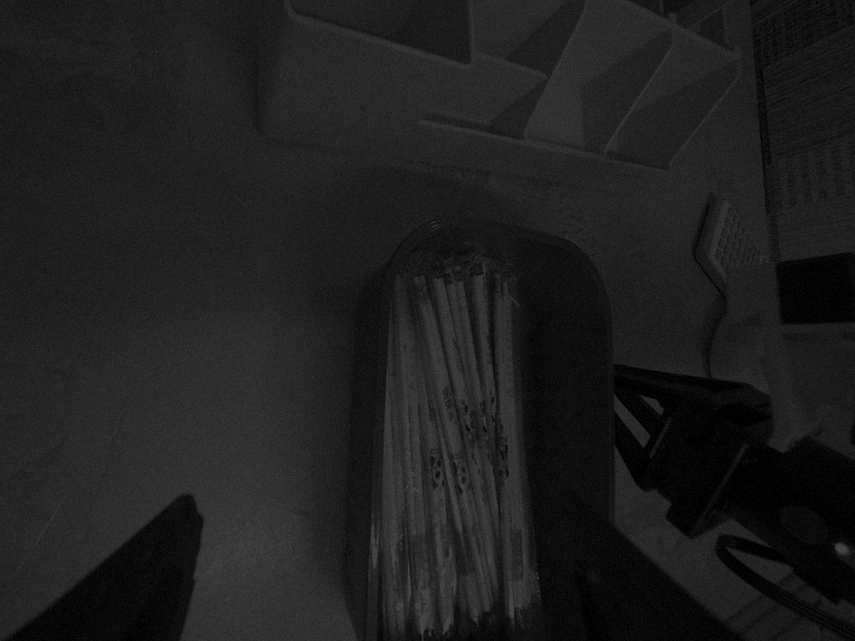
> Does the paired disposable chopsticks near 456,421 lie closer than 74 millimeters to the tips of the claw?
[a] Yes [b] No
b
